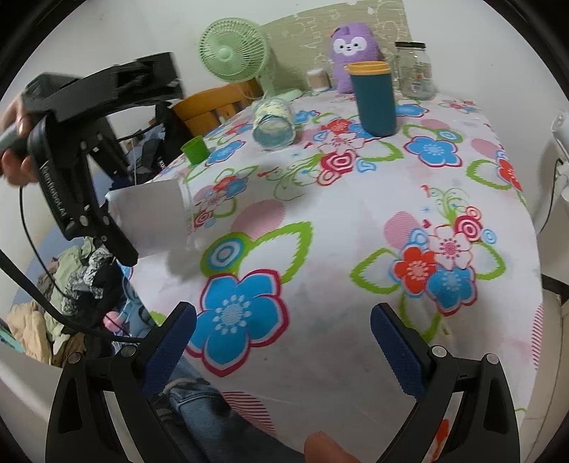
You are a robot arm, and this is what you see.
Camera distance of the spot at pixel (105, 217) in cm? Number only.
11.5
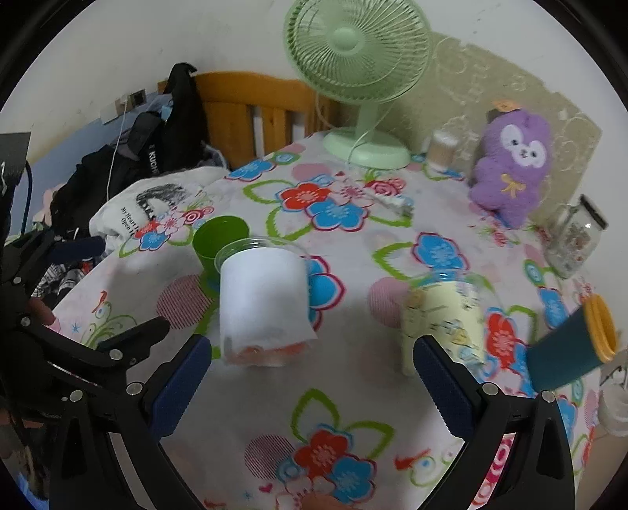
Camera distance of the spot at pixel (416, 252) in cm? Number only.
26.0
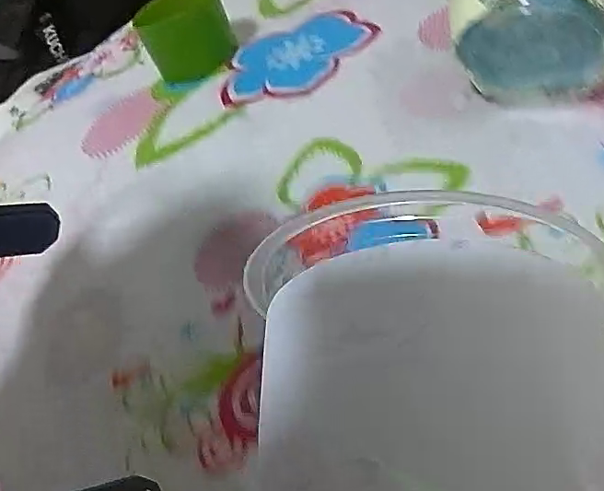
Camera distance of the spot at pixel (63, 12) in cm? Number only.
87.6
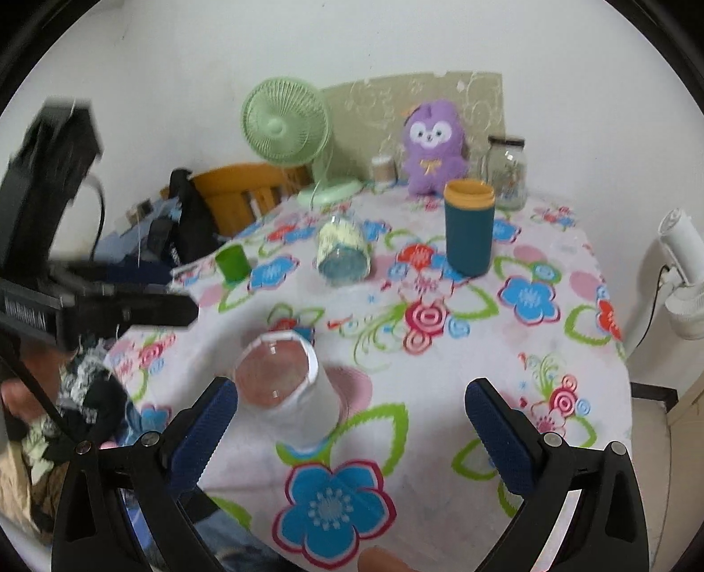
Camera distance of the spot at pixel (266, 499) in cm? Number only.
15.7
